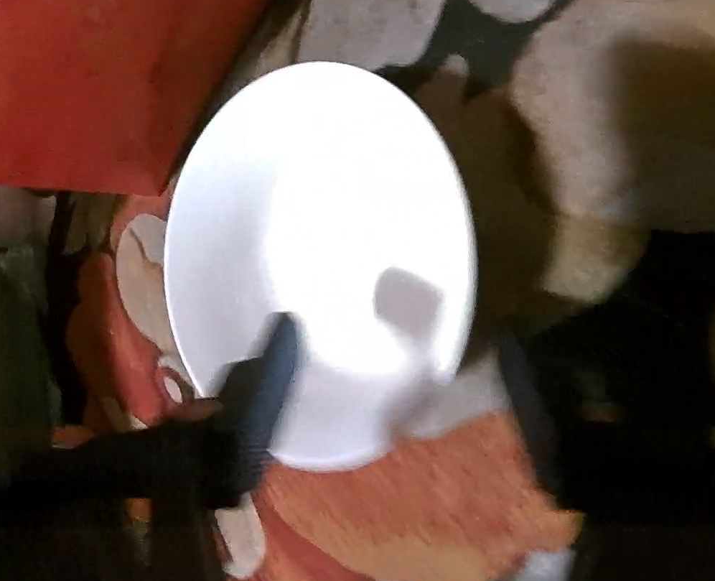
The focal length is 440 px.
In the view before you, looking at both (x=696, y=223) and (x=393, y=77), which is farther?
(x=393, y=77)

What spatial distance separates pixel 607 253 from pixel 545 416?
0.217 ft

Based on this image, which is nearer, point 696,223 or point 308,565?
point 696,223

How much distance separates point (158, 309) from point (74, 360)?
176mm

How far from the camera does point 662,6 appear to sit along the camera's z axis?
94 millimetres

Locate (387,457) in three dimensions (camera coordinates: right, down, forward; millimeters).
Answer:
(11, 66, 164)

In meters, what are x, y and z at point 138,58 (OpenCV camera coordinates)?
(-0.104, -0.101, 0.165)

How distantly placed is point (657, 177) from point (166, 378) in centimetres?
26.5

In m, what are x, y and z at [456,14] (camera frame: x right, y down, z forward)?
(0.036, -0.102, 0.137)

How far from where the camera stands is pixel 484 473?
14.2 centimetres

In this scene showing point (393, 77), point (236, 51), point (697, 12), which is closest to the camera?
point (697, 12)

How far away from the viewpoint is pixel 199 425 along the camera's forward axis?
3.04 inches

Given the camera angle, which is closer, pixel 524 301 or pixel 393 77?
pixel 524 301

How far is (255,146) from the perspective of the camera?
0.142 metres

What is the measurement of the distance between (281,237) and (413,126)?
0.260 ft

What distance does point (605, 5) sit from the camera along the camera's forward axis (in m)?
0.106

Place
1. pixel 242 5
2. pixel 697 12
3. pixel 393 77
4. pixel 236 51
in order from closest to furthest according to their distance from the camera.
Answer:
pixel 697 12 → pixel 393 77 → pixel 242 5 → pixel 236 51

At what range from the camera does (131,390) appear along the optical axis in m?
0.281

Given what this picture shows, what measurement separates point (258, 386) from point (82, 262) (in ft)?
1.059

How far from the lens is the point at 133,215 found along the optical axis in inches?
10.63

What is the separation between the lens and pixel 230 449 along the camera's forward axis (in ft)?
0.249

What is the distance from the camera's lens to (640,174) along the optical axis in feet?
0.353

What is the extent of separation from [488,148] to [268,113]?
0.073m
